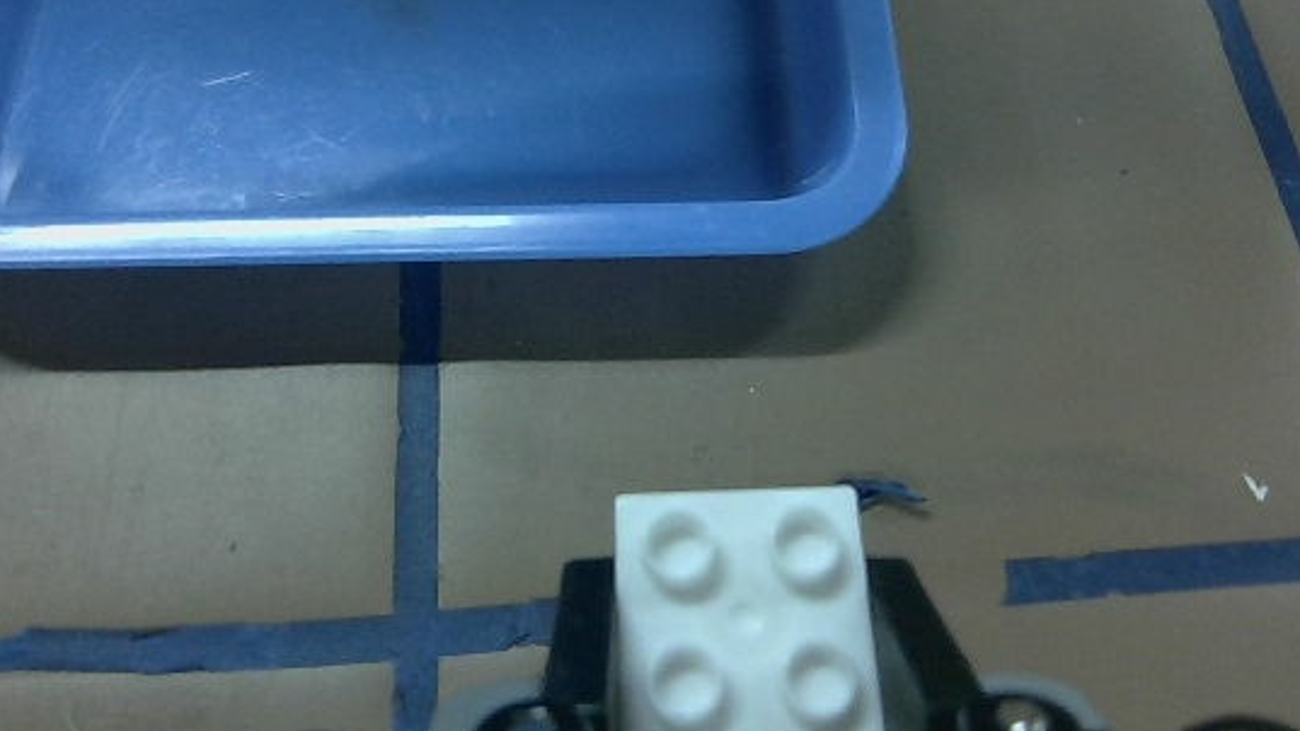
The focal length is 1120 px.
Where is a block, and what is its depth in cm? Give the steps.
Pixel: (739, 586)
Edge pixels: (617, 631), (871, 621)
Span in the image = √((871 - 617)² + (631 - 621)²) = 254 px
True span ≈ 3.1 cm
Depth = focal length × true span / span in the image = 1120 × 3.1 / 254 = 13.7 cm
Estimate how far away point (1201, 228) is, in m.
0.305
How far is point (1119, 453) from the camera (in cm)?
27.6
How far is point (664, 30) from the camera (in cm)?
33.1
